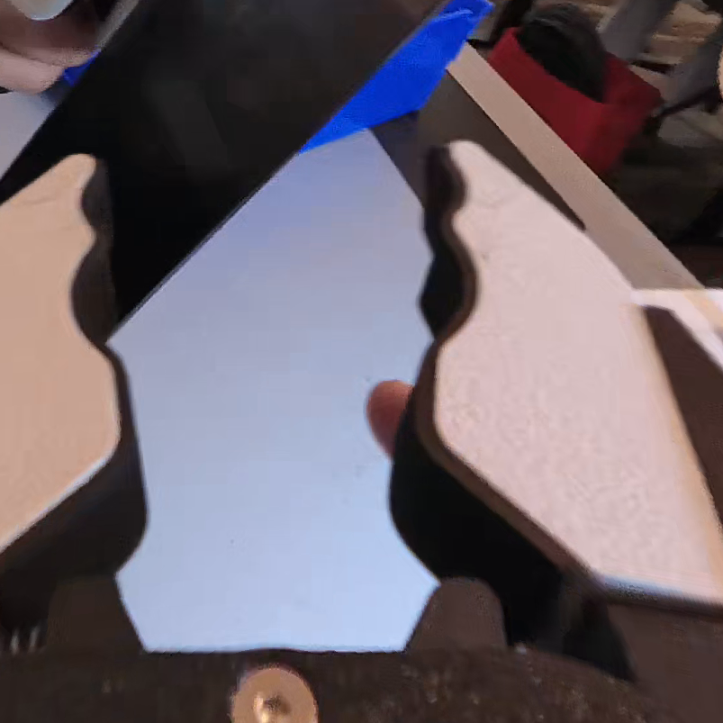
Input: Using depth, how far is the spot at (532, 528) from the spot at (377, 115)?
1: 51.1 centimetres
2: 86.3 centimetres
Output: 1: 51.1 centimetres
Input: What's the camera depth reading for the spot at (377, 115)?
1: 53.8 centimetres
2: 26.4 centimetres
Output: 1: 53.8 centimetres
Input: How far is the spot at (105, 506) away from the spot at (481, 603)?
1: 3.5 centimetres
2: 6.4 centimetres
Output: 1: 3.5 centimetres
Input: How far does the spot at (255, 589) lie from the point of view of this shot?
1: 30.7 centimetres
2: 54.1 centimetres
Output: 1: 30.7 centimetres
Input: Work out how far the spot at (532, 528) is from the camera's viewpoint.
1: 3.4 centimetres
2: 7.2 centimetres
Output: 2: 7.2 centimetres
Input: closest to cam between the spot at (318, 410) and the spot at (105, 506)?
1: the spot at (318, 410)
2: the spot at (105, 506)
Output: 2: the spot at (105, 506)
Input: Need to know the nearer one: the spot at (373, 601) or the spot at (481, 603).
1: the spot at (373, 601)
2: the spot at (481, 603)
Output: 2: the spot at (481, 603)
